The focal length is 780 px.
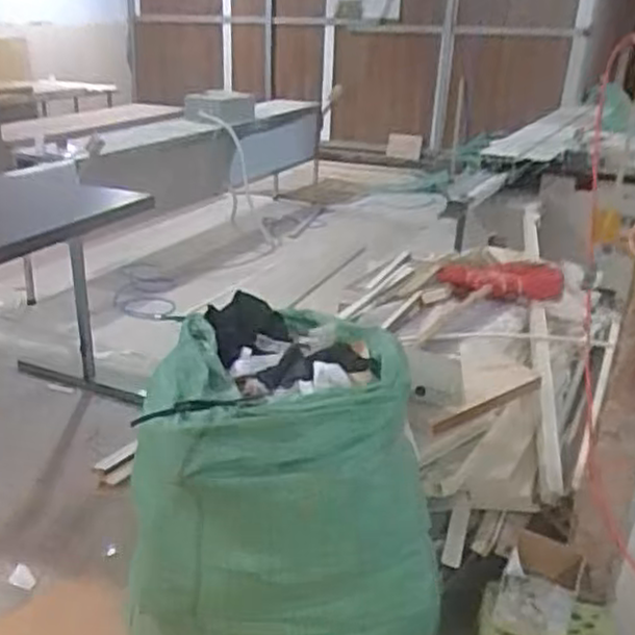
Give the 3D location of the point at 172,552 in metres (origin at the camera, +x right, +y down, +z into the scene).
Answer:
(-0.271, 0.439, 1.405)

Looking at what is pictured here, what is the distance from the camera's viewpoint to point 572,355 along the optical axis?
262.4cm

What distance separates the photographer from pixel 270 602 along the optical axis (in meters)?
1.390

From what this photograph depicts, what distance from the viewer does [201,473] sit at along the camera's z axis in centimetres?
133.2

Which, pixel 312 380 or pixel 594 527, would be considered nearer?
pixel 312 380

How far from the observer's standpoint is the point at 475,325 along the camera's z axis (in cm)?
257.7

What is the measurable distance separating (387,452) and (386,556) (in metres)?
0.199

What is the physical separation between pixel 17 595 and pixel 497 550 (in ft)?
3.899

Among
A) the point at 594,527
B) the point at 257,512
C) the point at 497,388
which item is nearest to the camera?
the point at 257,512

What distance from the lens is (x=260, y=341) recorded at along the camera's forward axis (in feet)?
5.685

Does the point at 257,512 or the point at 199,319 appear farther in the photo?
the point at 199,319

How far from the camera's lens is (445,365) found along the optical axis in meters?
2.095

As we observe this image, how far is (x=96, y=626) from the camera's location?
1.798 metres

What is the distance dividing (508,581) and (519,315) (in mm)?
1131

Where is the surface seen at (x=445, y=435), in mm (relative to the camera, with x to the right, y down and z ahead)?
(326, 306, 2014)

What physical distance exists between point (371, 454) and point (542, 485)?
0.684 meters

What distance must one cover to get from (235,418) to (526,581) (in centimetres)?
66.4

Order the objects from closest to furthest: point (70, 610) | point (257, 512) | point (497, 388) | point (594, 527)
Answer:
point (257, 512) < point (594, 527) < point (70, 610) < point (497, 388)

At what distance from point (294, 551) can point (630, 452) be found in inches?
26.84

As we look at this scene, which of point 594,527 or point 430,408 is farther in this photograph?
point 430,408

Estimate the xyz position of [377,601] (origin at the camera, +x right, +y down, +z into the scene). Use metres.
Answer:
(0.113, 0.535, 1.440)

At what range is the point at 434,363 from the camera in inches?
84.31

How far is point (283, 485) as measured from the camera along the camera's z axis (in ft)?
4.382
